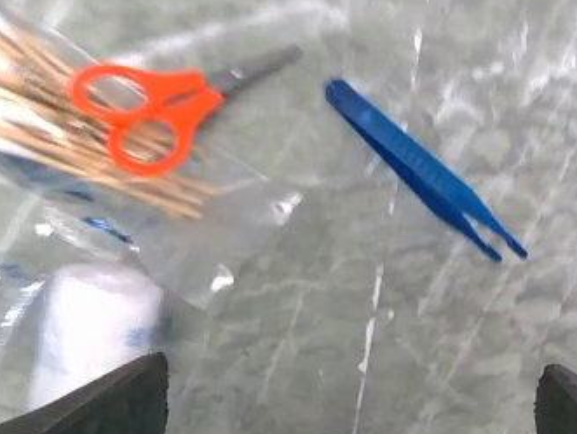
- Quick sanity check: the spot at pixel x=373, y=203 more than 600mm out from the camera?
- no
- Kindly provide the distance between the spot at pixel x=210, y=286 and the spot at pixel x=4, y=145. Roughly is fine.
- approx. 8cm
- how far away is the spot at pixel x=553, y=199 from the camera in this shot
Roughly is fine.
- approx. 32cm
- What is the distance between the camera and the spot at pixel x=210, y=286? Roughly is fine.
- approx. 26cm
